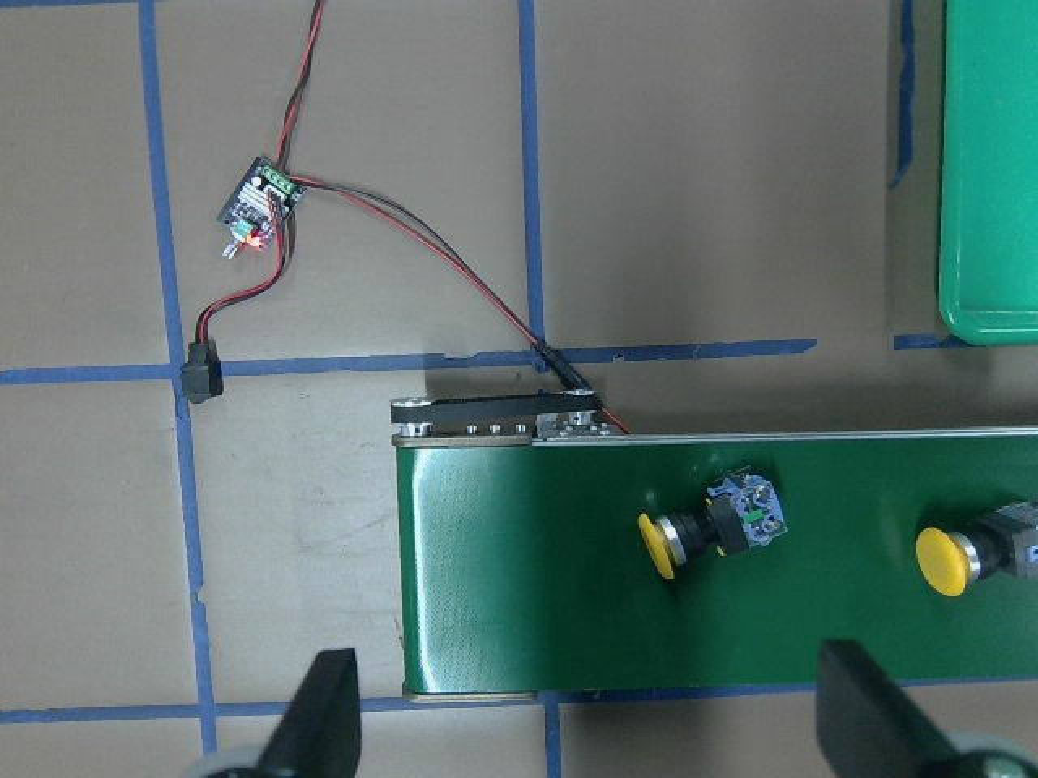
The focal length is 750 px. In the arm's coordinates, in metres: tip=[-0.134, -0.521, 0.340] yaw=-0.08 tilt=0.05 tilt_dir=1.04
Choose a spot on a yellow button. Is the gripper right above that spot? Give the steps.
Yellow button: at (943, 559)
Where the gripper would land: (538, 458)
Gap right in the picture: about 0.228 m
Gap up in the picture: about -0.060 m
Picture right, in the arm's axes = (cos(yaw), sin(yaw)) = (cos(-0.08), sin(-0.08)) = (0.997, -0.080)
Picture up, in the arm's axes = (-sin(yaw), cos(yaw)) = (0.080, 0.997)
Move = gap right * picture right + gap up * picture up = 0.228 * (0.997, -0.080) + (-0.060) * (0.080, 0.997) = (0.223, -0.078) m
Goal = tip + move = (-0.134, -0.521) + (0.223, -0.078) = (0.089, -0.599) m
Length of the move = sqrt(0.223^2 + (-0.078)^2) = 0.236 m
Lined up (within 0.02 m)? 0.236 >= 0.02, so no
